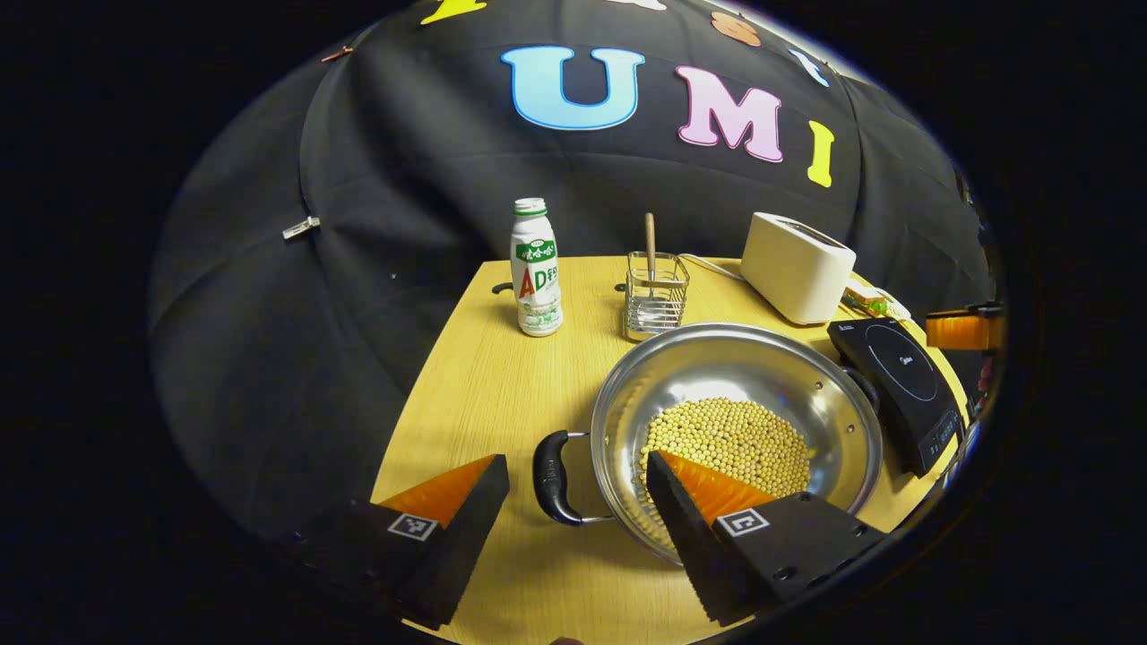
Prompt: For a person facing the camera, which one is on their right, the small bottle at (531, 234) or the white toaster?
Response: the small bottle

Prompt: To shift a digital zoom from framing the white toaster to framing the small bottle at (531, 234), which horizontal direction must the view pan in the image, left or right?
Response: left

